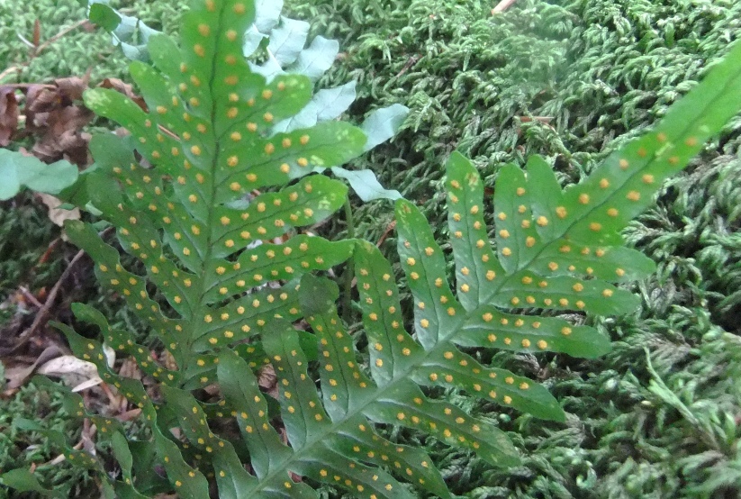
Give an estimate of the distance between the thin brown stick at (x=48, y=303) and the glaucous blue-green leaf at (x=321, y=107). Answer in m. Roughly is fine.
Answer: about 0.12 m
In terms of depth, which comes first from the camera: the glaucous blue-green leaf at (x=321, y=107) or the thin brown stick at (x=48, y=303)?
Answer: the glaucous blue-green leaf
